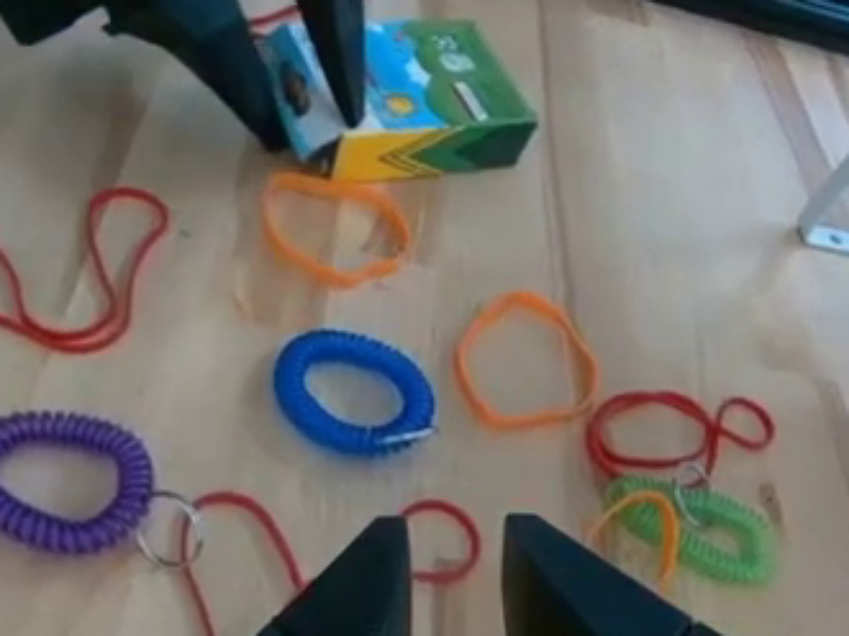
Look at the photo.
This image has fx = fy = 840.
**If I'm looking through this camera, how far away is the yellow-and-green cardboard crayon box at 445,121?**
Roughly 34.8 cm.

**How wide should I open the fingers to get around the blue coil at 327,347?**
It measures about 5.4 cm.

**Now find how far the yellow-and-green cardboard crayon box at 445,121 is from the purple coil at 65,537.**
About 22.7 cm, straight-line.

